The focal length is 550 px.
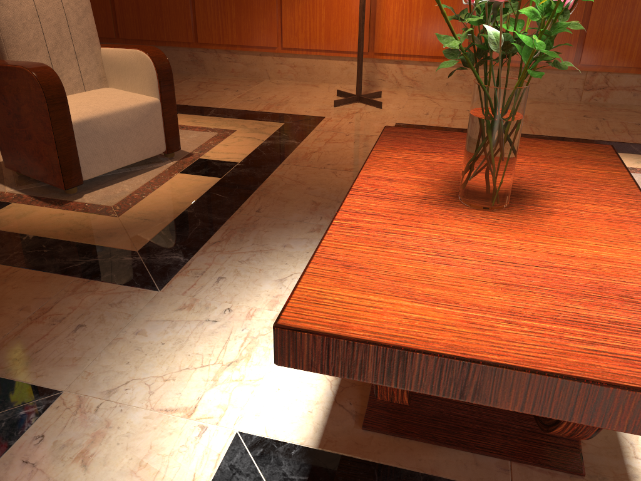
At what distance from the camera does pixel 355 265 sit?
42.0 inches

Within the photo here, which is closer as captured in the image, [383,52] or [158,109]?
[158,109]

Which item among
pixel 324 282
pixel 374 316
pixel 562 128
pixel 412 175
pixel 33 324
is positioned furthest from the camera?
pixel 562 128

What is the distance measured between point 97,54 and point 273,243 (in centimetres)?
162

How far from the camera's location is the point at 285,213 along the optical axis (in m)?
2.51

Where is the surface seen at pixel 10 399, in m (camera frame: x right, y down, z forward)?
(-0.82, 0.48, 1.47)

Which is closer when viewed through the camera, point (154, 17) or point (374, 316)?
point (374, 316)

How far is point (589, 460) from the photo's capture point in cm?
131

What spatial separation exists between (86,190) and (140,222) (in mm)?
496

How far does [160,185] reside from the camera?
2777mm

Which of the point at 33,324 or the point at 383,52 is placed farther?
the point at 383,52

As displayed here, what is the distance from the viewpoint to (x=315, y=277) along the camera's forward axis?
3.38 ft

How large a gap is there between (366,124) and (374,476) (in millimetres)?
2784

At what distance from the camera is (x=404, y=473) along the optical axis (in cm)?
128

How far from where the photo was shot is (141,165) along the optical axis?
303 cm

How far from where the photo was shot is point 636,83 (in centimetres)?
425

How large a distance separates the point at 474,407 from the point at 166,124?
224cm

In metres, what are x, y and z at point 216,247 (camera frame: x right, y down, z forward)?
(-0.41, 0.12, 2.22)

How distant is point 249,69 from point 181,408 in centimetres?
403

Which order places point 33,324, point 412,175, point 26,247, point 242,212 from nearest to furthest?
1. point 412,175
2. point 33,324
3. point 26,247
4. point 242,212

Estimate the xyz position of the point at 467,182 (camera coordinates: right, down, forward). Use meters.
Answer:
(0.34, -0.08, 1.29)

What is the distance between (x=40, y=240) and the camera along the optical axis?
2.25 meters

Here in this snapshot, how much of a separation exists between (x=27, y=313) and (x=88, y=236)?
54 cm
